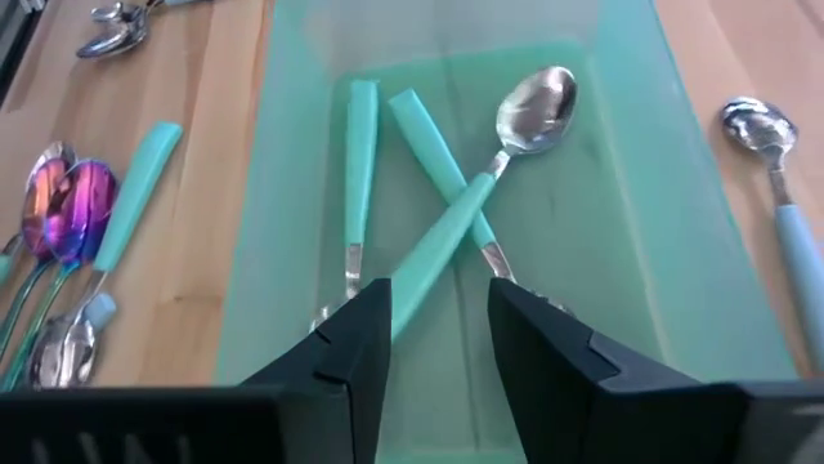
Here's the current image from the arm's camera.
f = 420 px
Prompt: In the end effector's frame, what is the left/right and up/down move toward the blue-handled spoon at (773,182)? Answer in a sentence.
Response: Move 0.170 m to the right and 0.006 m up to align with the blue-handled spoon at (773,182).

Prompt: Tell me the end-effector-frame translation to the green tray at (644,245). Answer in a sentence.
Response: The hand-frame displacement from the fingertips to the green tray at (644,245) is 0.105 m to the right, 0.024 m down and 0.095 m forward.

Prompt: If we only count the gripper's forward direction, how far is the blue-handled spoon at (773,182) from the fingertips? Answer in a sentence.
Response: I'd say 0.106 m.

